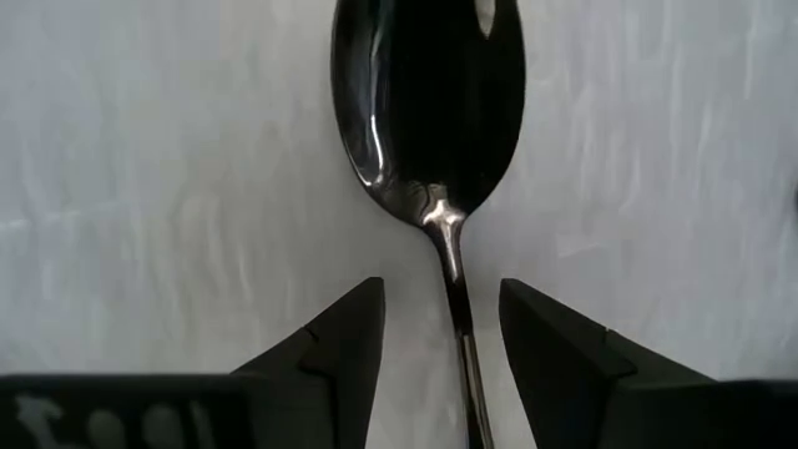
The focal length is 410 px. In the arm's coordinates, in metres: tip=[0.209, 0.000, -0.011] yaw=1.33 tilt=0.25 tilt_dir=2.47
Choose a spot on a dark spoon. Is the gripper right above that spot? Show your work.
Dark spoon: at (429, 101)
Spot straight below the gripper: (442, 296)
Offset right in the picture ≈ -0.005 m
Offset up in the picture ≈ 0.049 m
Picture right, in the arm's axes = (cos(yaw), sin(yaw)) = (cos(1.33), sin(1.33)) = (0.238, 0.971)
Picture up, in the arm's axes = (-sin(yaw), cos(yaw)) = (-0.971, 0.238)
Move = offset right × picture right + offset up × picture up = -0.005 × (0.238, 0.971) + 0.049 × (-0.971, 0.238) = (-0.049, 0.007) m
Goal = tip + move = (0.209, 0.000) + (-0.049, 0.007) = (0.160, 0.007) m
Distance to move = √((-0.049)² + 0.007²) = 0.049 m
Lined up (within 0.02 m)? 0.049 ≥ 0.02, so no
